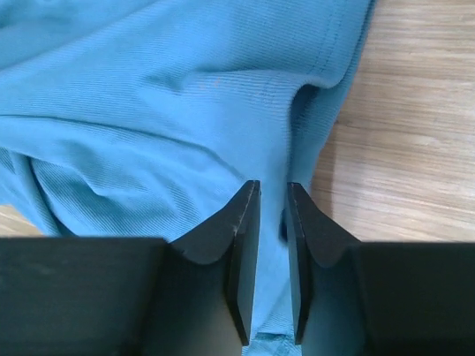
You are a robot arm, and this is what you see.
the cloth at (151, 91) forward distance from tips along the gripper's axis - 7.6 cm
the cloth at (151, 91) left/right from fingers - left: 7.3 cm
